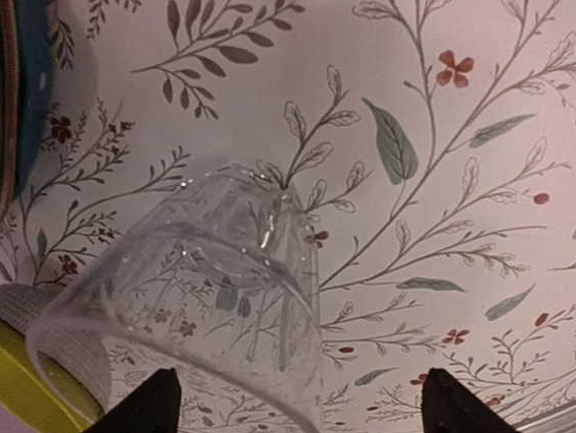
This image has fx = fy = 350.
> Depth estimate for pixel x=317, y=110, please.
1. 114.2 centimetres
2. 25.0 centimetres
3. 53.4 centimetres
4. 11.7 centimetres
4.
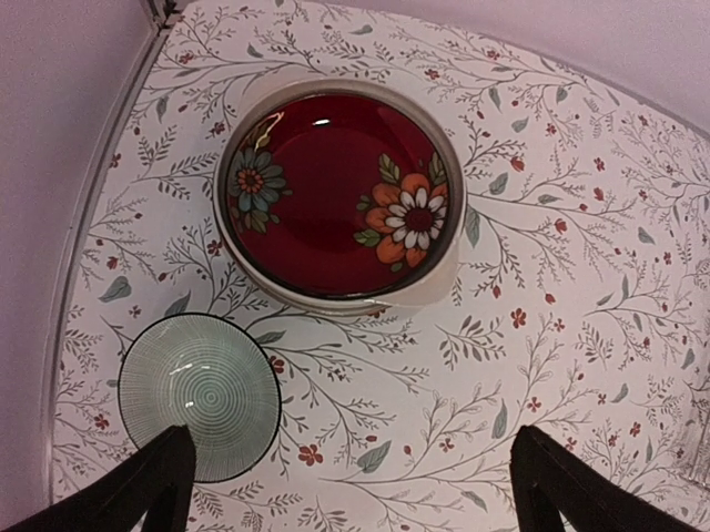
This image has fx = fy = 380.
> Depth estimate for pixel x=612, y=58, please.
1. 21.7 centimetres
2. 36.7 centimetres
2.
